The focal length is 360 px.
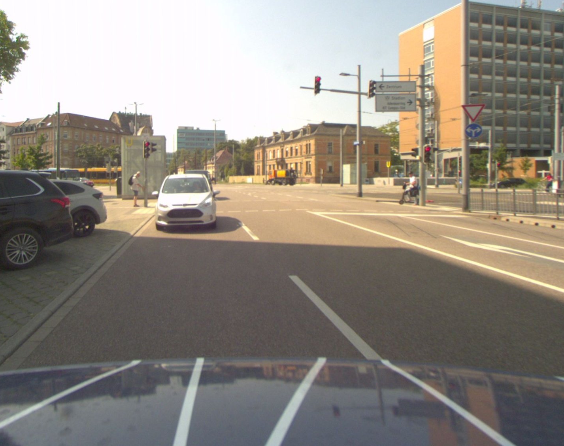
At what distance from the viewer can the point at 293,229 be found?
35.2ft

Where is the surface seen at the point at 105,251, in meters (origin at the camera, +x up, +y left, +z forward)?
(-0.66, 3.93, 7.42)

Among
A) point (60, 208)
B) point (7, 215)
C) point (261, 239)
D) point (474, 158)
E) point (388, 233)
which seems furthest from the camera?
point (474, 158)

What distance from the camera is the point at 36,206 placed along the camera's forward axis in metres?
5.34

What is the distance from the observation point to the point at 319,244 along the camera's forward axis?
872cm

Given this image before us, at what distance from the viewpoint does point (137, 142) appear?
21.6 m

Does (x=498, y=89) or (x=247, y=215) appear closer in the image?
(x=247, y=215)

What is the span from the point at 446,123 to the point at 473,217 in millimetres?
80566

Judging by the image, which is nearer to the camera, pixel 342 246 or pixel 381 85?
pixel 342 246

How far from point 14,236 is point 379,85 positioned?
1744 cm

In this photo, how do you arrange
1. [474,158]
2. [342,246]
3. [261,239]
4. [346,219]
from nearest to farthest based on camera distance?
[342,246] < [261,239] < [346,219] < [474,158]

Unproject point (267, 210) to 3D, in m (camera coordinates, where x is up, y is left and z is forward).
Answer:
(0.54, 0.80, 15.64)

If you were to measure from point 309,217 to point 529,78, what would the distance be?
98.1 meters

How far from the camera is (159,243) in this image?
855 cm

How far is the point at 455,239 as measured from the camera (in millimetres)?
10179

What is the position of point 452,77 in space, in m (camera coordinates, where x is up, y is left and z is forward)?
(31.99, -35.37, 85.36)

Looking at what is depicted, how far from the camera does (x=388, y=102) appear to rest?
61.0 feet

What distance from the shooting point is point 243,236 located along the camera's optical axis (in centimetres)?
954

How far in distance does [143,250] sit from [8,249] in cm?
293

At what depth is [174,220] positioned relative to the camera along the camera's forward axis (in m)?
8.70

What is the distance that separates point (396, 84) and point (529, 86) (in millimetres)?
89396

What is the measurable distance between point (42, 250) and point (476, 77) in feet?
311

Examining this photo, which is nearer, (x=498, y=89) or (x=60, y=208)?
(x=60, y=208)
